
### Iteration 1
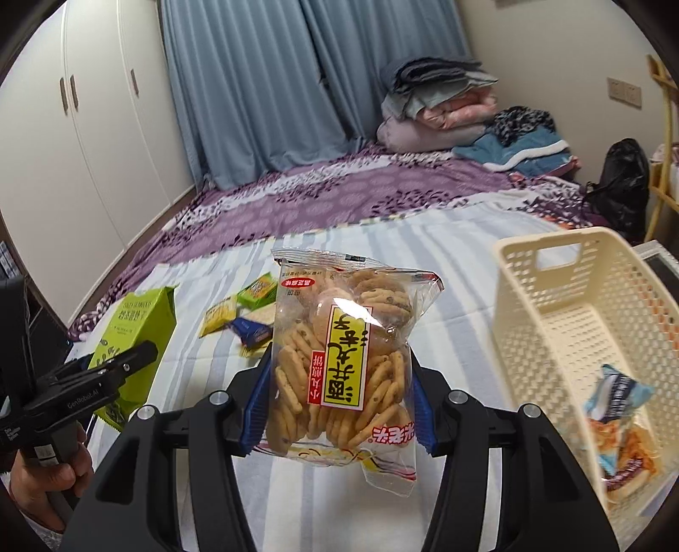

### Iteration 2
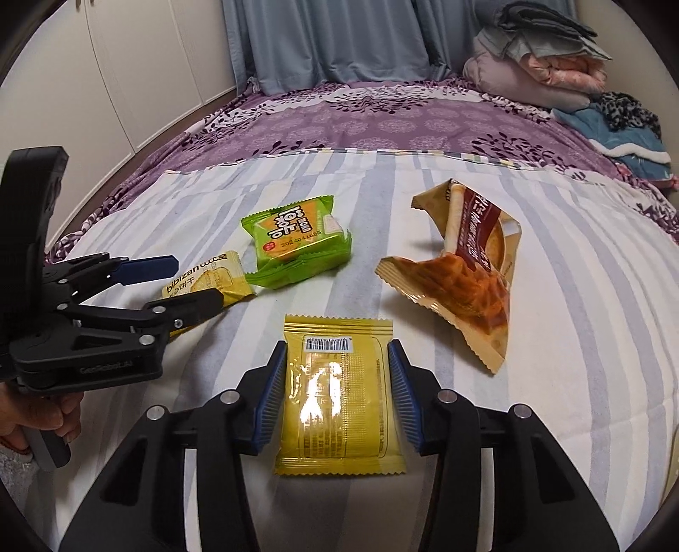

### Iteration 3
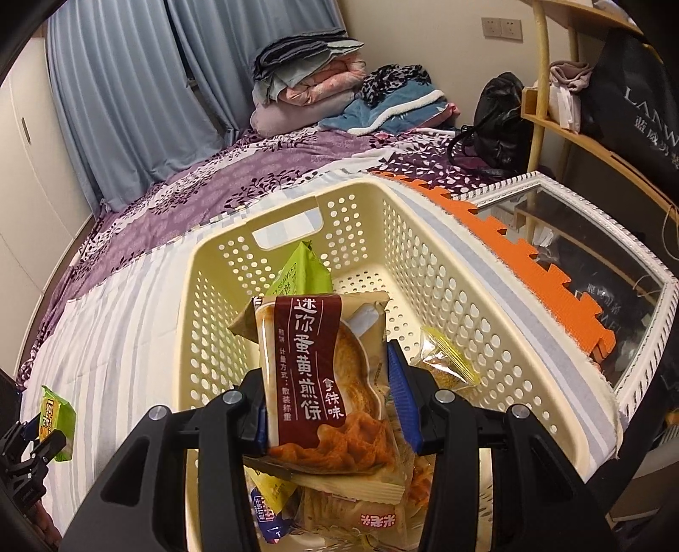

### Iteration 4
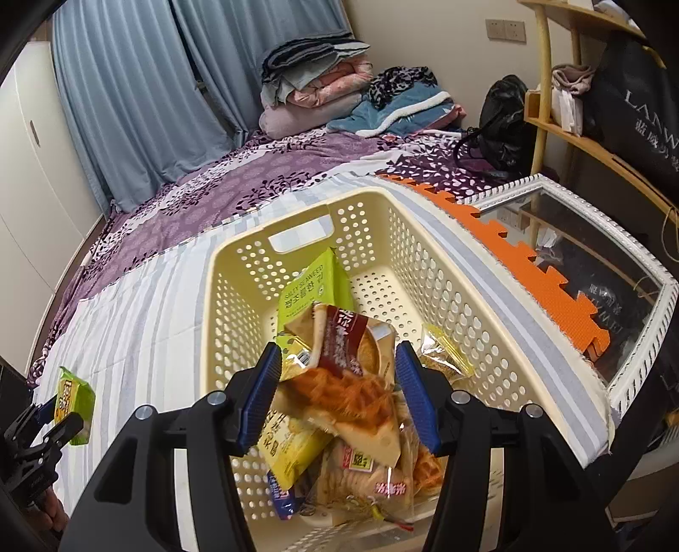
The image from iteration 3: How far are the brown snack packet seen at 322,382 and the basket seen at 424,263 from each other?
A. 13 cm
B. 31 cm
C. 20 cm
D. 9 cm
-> A.
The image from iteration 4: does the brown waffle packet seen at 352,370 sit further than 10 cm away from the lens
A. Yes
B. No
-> A.
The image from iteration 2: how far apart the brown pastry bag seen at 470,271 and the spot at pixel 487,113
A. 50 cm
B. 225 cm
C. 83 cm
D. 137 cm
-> C.
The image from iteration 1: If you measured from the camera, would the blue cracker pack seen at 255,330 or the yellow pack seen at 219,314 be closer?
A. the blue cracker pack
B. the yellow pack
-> A.
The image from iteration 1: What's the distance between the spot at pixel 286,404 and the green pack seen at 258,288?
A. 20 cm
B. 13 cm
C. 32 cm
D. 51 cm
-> C.
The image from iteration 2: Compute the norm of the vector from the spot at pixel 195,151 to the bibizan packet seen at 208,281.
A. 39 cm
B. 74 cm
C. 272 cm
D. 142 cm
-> B.
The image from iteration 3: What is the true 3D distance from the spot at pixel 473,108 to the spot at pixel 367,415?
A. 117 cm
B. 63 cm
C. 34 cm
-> A.
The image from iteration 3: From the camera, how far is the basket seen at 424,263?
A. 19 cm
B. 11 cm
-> A.
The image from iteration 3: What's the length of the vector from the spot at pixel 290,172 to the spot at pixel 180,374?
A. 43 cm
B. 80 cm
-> B.
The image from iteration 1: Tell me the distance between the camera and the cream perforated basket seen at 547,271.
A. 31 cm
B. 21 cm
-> B.
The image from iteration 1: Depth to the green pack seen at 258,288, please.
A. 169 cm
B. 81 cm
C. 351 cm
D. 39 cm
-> D.
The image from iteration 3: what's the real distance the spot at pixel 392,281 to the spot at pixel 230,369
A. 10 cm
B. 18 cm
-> B.
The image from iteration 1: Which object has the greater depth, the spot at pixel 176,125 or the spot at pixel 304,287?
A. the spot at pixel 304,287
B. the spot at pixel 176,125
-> B.
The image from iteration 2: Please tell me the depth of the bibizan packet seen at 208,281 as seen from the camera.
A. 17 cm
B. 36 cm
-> A.
